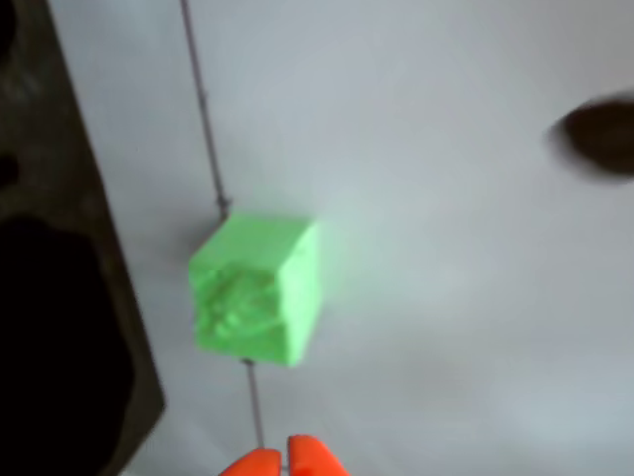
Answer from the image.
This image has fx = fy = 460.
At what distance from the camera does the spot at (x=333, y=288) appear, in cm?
14.6
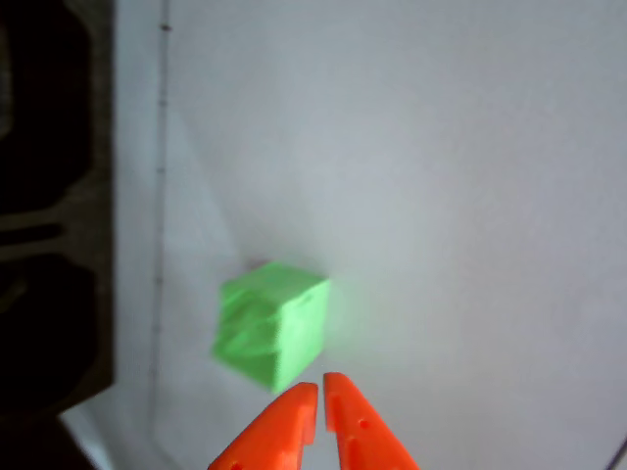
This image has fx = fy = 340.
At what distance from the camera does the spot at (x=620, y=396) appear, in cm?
8.9
